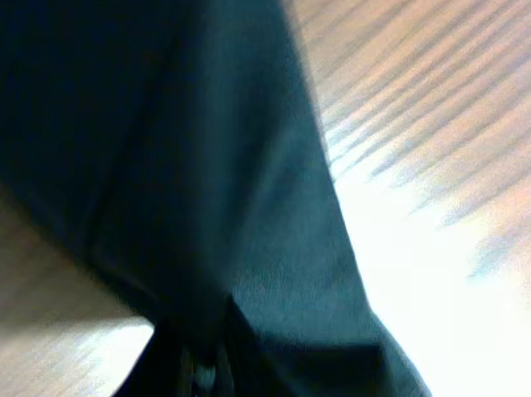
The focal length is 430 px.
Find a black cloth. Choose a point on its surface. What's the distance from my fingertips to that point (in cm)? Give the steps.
Where the fingertips would meet: pixel (200, 319), depth ~ 9.5 cm
Black cloth: pixel (87, 46), depth ~ 7.4 cm
Ahead = object depth - fingertip depth = 7.4 - 9.5 = -2.1 cm
Right of the fingertips ~ -1.9 cm
Down from the fingertips ~ -5.5 cm
Total distance = sqrt(ahead**2 + right**2 + down**2) = sqrt((-2.1)**2 + (-1.9)**2 + (-5.5)**2) = 6.2 cm
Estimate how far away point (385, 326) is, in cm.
11.2
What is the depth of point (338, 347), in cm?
11.0
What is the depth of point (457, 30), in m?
0.088
